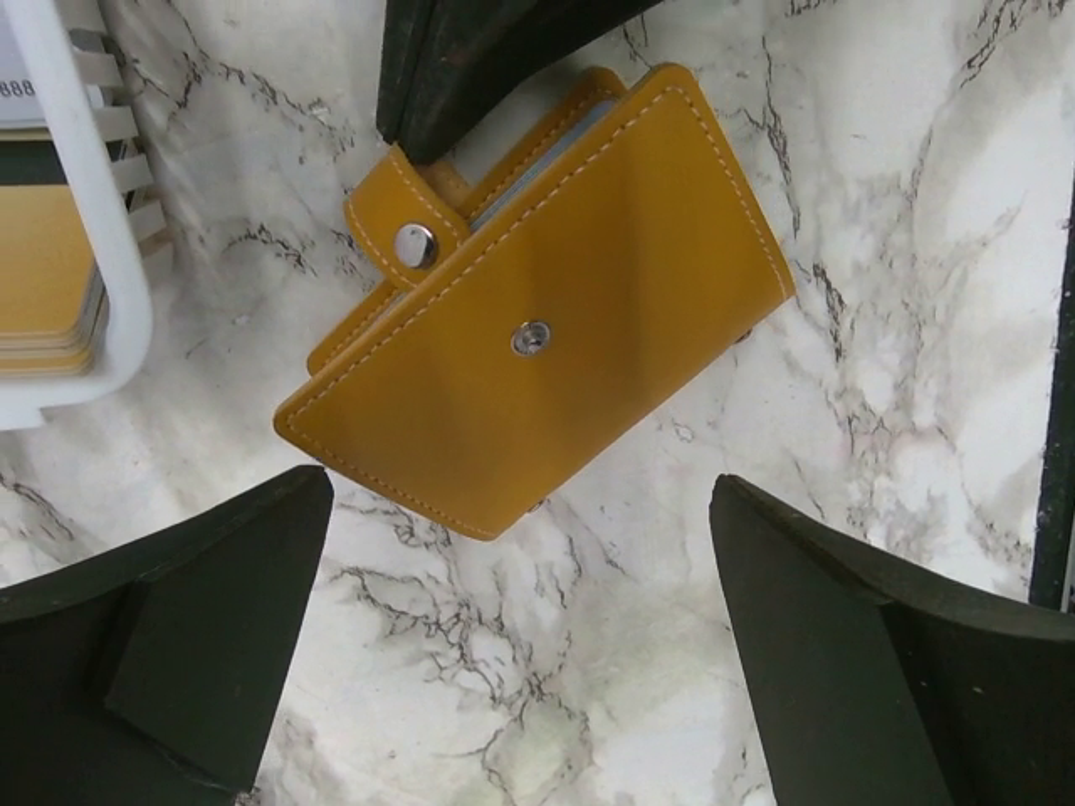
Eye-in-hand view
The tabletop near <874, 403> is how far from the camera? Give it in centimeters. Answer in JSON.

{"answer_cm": 19.6}

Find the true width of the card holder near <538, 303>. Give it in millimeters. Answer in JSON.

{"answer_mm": 101}

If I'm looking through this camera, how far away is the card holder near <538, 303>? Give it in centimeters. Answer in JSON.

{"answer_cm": 13.0}

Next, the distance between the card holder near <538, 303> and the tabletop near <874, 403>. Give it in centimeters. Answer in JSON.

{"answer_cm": 12.2}

